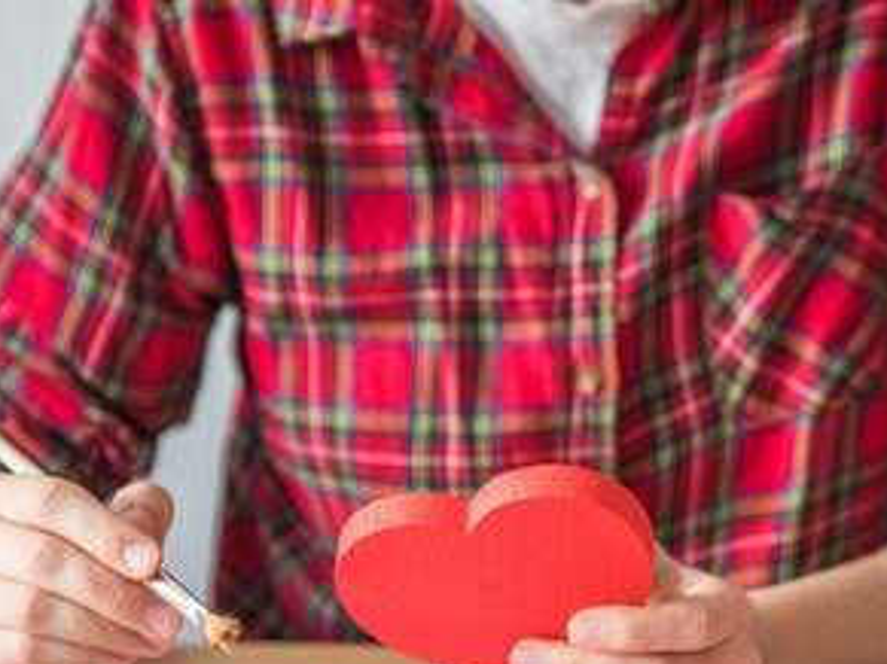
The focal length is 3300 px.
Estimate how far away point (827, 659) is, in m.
1.383
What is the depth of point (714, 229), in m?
1.586
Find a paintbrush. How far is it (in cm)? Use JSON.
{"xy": [28, 467], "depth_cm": 127.2}
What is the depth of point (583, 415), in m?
1.582
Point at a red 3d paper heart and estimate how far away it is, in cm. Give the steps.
Pixel: (492, 565)
Opposite edges: (339, 595), (653, 531)
Size in pixels = sqrt((653 - 339)^2 + (595 - 531)^2) = 320 px
True size: about 11.5 cm
Distance = focal length * true size / size in pixels = 3300 * 11.5 / 320 = 118.6 cm
